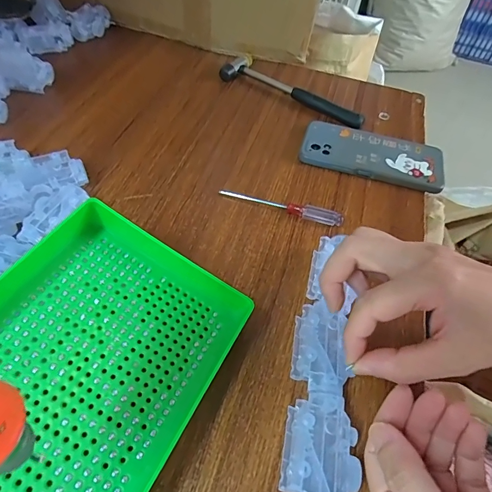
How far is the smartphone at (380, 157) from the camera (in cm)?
43.6
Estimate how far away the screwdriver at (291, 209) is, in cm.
37.4
